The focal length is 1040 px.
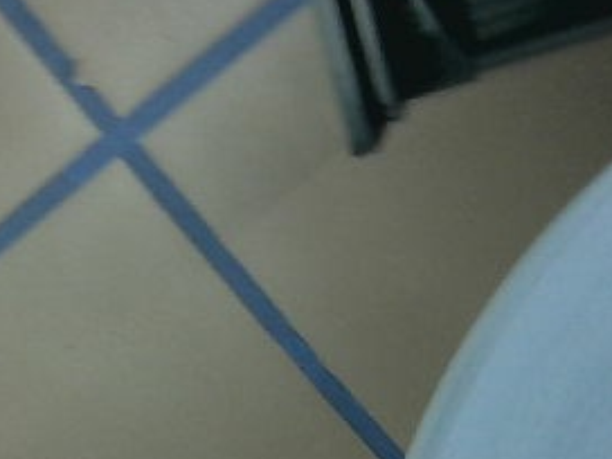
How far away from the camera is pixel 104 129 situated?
1.255 ft

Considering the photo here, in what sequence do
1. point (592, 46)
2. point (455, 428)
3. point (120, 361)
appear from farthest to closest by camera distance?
point (120, 361) → point (592, 46) → point (455, 428)

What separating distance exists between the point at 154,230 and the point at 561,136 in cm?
15.4

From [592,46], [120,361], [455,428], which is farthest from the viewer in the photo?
[120,361]

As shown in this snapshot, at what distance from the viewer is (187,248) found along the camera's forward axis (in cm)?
39.9

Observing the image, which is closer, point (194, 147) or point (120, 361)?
point (194, 147)

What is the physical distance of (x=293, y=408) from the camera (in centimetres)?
42.5

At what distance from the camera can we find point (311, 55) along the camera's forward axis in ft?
1.228

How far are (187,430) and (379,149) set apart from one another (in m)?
0.142

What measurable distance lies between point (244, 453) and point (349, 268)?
0.094 metres

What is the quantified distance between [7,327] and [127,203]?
0.073 meters

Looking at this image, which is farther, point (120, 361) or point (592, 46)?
point (120, 361)

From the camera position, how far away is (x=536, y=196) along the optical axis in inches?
15.50

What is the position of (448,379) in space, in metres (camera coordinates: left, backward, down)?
(-0.024, -0.175, 0.025)

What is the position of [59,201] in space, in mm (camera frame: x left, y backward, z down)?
(92, -392, -10)

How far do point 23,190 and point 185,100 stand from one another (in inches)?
2.78

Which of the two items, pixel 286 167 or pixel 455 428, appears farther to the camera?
pixel 286 167

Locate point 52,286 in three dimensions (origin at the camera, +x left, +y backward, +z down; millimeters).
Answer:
(99, -405, 22)

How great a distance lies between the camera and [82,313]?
1.341 feet

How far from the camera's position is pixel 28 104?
0.380 meters

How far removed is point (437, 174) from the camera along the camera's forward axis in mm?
390

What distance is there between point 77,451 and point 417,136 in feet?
0.630

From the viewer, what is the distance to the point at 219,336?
412mm
